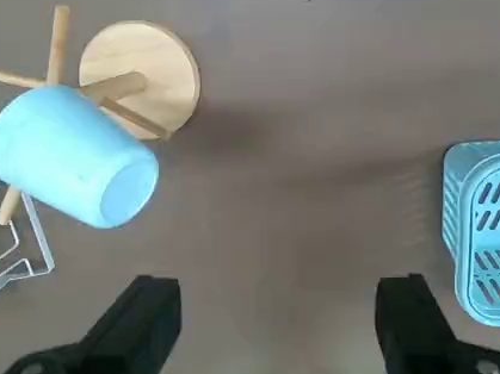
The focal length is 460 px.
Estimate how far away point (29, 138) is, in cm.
27.4
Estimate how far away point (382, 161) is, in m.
0.624
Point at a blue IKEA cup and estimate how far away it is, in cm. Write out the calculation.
Location: (56, 147)
Endpoints: (48, 203), (98, 110)
Size in the image = √((98 − 48)² + (203 − 110)²) = 106 px
Actual size ≈ 6.5 cm
Depth = focal length × actual size / size in the image = 460 × 6.5 / 106 = 28.2 cm
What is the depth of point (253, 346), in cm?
69.3
